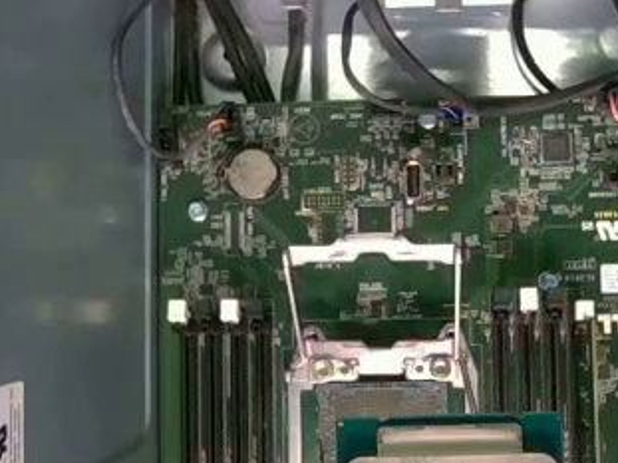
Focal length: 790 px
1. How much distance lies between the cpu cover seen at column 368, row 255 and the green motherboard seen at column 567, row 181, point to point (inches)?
~3.4 inches
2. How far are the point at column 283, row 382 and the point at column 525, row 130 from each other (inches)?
It's about 5.6 inches.
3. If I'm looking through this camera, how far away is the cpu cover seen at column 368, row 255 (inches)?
12.5 inches.
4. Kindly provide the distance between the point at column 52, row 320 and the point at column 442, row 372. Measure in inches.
Somewhere around 5.7 inches.
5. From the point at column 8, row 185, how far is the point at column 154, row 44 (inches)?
approx 5.0 inches
